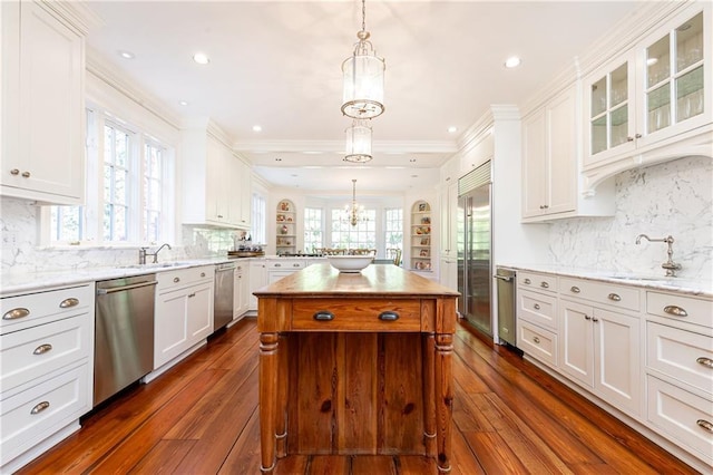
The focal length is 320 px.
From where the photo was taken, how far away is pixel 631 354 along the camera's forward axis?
1953 mm

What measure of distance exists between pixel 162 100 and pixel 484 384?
13.8ft

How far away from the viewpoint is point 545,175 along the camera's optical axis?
326 centimetres

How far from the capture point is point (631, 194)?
2.64 metres

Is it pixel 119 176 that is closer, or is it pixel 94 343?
pixel 94 343

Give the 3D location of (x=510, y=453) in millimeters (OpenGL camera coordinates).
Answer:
(833, -1164, -1738)

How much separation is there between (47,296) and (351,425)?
5.83 ft

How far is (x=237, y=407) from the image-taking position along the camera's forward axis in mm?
2232

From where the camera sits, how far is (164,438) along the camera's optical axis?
1.87 meters

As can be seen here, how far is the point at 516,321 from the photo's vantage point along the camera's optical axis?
10.8 feet

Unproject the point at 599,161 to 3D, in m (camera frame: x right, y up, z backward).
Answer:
(1.96, 0.61, -2.59)

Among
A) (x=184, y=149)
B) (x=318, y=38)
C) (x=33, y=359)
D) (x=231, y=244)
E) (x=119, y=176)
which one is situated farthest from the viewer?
(x=231, y=244)

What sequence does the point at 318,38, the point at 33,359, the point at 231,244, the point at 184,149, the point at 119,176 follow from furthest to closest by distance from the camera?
the point at 231,244 → the point at 184,149 → the point at 119,176 → the point at 318,38 → the point at 33,359

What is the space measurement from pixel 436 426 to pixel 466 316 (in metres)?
3.17

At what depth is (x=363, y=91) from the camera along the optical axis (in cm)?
180

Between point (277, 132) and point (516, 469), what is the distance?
4.32 meters

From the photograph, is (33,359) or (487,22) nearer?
(33,359)

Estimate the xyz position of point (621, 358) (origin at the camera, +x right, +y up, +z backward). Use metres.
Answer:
(1.67, -0.76, -2.03)

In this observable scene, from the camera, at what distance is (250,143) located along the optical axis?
4887 millimetres

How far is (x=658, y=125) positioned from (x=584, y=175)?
0.69m

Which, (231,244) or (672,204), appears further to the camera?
(231,244)

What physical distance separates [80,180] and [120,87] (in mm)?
1275

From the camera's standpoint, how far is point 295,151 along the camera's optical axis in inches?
193
